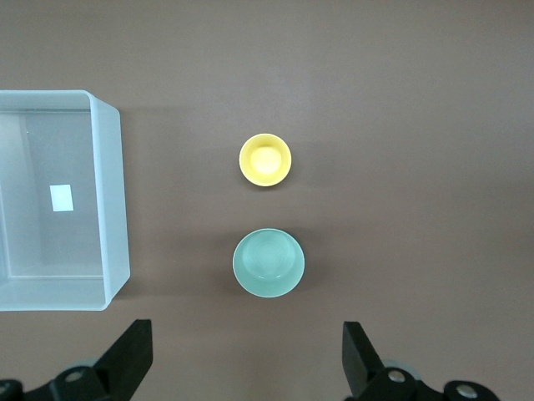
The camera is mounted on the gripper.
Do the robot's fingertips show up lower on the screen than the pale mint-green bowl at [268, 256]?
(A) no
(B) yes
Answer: B
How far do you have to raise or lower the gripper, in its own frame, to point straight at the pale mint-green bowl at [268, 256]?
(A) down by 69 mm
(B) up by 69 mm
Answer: A
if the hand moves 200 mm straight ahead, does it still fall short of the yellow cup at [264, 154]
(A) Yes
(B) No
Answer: A
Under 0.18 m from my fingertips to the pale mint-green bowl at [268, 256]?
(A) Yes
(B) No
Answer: B
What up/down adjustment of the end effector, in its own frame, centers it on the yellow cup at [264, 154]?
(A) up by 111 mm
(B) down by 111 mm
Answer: A
